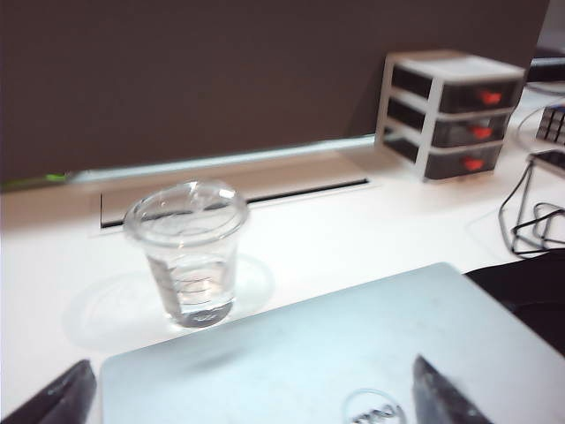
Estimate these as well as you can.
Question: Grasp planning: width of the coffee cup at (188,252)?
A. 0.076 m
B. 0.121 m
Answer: A

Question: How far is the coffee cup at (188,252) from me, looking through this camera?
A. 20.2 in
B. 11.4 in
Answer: B

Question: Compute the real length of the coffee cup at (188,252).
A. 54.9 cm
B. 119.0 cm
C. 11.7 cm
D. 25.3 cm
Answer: C

